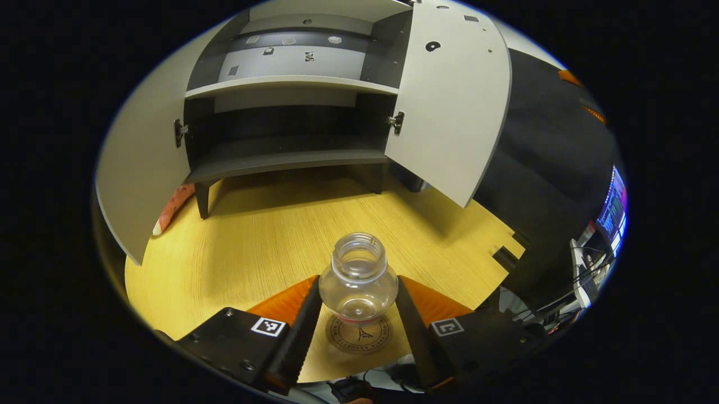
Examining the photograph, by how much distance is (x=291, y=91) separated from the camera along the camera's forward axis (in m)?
0.398

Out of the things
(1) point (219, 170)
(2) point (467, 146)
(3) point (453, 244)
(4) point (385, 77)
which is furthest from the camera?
(4) point (385, 77)

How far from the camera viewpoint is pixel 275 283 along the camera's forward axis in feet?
0.691

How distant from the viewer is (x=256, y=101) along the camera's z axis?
369 millimetres

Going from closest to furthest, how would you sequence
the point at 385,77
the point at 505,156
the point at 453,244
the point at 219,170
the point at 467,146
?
the point at 467,146
the point at 219,170
the point at 453,244
the point at 385,77
the point at 505,156

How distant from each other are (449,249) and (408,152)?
22.7 centimetres

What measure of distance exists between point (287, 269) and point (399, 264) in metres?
0.175

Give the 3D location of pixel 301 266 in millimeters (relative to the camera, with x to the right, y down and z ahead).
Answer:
(-86, 104, 245)

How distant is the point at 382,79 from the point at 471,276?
0.571 m

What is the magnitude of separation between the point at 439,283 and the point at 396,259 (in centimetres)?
8.7

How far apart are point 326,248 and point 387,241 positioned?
110 mm

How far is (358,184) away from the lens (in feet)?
1.517

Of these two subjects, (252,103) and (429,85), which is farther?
(252,103)

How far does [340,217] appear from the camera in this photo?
34.9cm

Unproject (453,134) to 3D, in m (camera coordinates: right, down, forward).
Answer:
(0.139, -0.118, 0.221)

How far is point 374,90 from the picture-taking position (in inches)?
12.39

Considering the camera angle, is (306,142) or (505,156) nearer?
(306,142)

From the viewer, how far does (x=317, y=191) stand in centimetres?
41.3

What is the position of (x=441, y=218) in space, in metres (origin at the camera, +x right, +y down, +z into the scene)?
(0.193, 0.036, 0.390)

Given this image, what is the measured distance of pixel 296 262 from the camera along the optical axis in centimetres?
24.8

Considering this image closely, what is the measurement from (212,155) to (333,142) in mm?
301

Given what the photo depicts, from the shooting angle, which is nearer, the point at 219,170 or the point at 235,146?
the point at 219,170

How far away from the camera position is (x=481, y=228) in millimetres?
376
